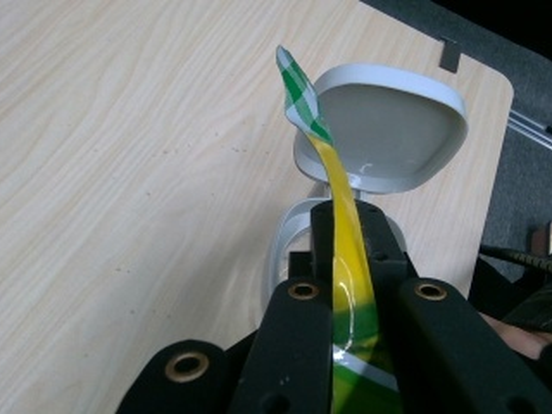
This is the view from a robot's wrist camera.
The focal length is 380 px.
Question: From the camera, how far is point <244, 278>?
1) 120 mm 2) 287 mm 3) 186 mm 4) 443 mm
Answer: 2

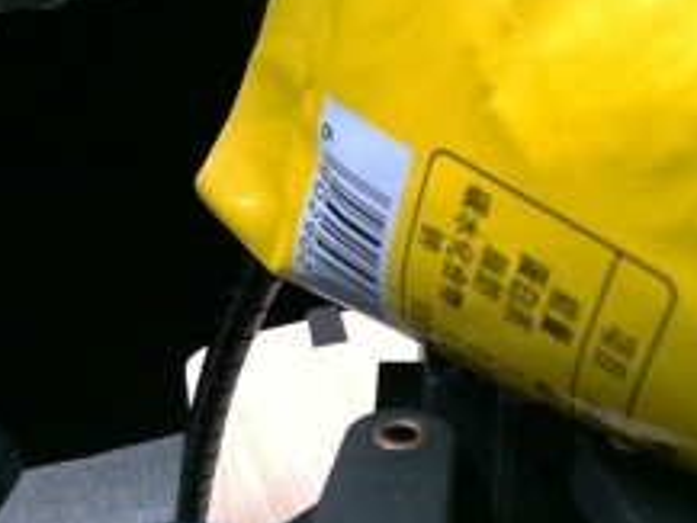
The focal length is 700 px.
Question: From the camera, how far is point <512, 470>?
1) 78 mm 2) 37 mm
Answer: 1

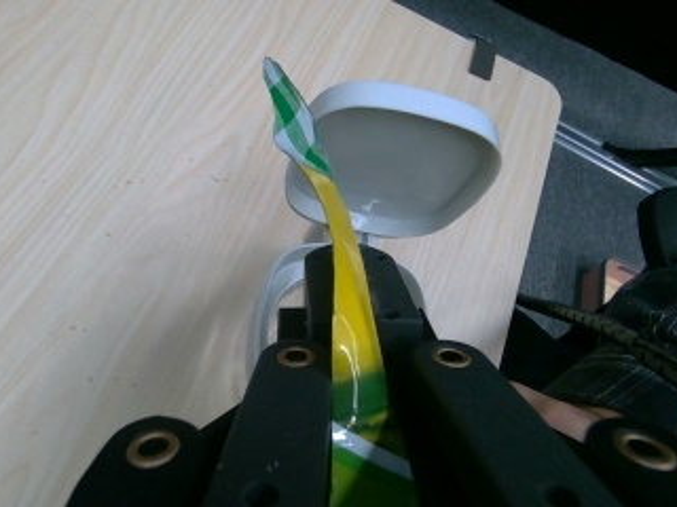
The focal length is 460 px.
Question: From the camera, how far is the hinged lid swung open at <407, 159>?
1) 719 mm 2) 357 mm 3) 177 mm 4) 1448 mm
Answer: 3

